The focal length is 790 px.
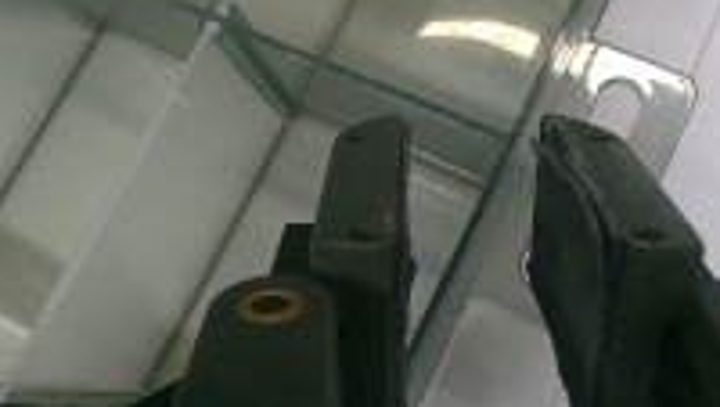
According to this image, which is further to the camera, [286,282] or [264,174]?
[264,174]

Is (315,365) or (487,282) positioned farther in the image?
(487,282)

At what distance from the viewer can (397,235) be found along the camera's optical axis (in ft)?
0.258

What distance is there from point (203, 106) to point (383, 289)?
6.0 centimetres

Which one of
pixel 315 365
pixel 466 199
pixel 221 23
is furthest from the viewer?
pixel 466 199

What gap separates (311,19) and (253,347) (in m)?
0.099

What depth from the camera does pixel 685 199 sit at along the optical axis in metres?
0.139

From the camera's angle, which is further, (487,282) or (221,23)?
(487,282)

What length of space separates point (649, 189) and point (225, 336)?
4.6 centimetres

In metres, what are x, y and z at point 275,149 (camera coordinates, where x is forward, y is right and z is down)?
(0.154, -0.016, -0.011)

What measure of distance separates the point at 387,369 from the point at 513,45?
9.0 cm

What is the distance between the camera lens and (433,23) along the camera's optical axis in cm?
15.5

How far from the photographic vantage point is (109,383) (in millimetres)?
136

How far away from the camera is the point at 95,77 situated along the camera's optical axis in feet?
0.547

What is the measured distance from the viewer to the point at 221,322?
70mm

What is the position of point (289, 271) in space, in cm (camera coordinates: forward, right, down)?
(8.4, -0.7, 0.7)

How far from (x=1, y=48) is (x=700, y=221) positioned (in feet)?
0.433

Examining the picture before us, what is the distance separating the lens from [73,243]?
0.525ft

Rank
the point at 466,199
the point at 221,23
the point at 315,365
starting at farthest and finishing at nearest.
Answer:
1. the point at 466,199
2. the point at 221,23
3. the point at 315,365

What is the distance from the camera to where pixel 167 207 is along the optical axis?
129 millimetres

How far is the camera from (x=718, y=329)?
6.6 cm

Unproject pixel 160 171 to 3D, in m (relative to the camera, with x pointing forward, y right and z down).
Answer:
(0.122, -0.030, -0.005)
